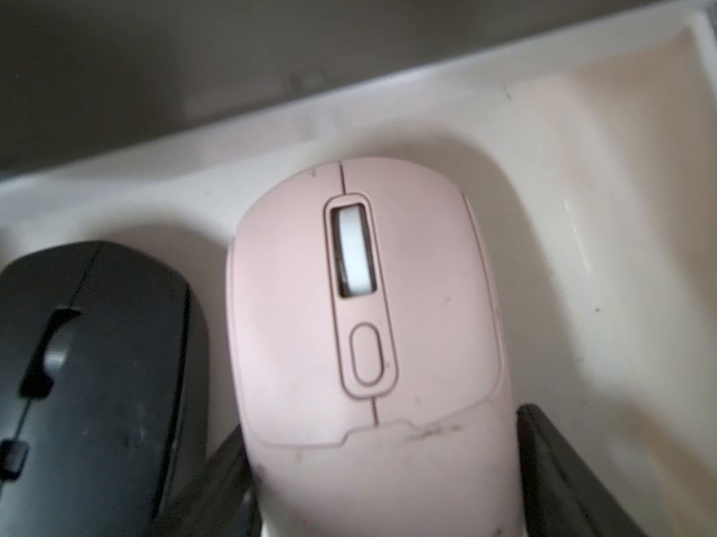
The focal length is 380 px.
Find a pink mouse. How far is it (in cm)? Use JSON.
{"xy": [369, 349], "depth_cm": 7.2}
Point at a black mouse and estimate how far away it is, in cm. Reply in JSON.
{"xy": [48, 446], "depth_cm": 7.5}
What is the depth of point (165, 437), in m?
0.080
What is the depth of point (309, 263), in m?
0.075
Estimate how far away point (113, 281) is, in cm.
8.7
